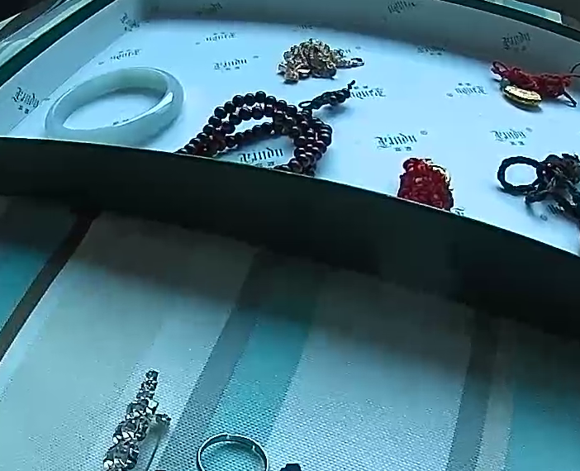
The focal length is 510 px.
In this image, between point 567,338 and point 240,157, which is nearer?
point 567,338

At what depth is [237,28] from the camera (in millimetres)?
311

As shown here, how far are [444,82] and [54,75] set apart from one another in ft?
0.716

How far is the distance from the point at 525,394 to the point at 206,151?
14.9cm

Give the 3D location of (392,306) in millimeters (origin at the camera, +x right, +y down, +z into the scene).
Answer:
(33, 22, 158)

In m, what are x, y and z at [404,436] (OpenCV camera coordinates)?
(0.032, 0.053, 0.128)

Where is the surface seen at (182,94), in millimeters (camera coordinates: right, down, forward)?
(-50, -71, 238)

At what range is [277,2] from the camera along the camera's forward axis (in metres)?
0.316

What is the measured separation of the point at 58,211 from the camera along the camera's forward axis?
0.637ft

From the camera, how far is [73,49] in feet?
0.913

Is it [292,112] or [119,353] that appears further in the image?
[292,112]

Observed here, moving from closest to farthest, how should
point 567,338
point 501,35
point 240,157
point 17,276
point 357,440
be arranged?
point 357,440
point 567,338
point 17,276
point 240,157
point 501,35

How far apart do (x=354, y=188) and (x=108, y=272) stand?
0.296 feet

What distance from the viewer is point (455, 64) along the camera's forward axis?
27.7 centimetres

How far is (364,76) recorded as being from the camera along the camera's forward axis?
10.29 inches

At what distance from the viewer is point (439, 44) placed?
11.60 inches

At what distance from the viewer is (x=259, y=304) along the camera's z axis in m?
0.159

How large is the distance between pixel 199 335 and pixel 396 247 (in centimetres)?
6.6

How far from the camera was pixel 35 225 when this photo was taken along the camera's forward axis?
0.189 m

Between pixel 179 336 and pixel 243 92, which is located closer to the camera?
pixel 179 336

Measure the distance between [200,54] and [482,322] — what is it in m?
0.219

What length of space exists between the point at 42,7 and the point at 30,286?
47.9 cm

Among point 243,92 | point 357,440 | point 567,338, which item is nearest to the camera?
point 357,440
